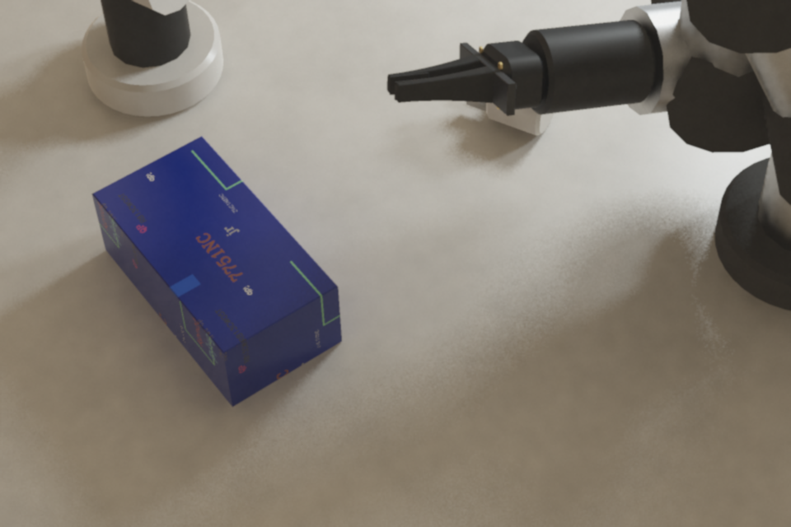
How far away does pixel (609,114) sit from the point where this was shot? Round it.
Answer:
130 centimetres
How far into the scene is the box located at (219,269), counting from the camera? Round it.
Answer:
113 centimetres
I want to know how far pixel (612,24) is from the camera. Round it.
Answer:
112 centimetres
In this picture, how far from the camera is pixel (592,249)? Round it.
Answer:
122 centimetres
